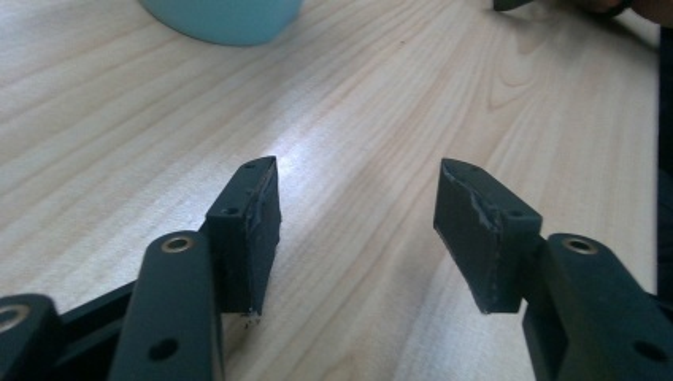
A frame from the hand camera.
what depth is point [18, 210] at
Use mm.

89

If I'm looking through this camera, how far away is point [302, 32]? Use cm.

16.0

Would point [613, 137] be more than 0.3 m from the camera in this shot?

No.

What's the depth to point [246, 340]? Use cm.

9.1

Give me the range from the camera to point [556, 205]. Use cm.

15.7

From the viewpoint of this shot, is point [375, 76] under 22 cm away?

Yes.

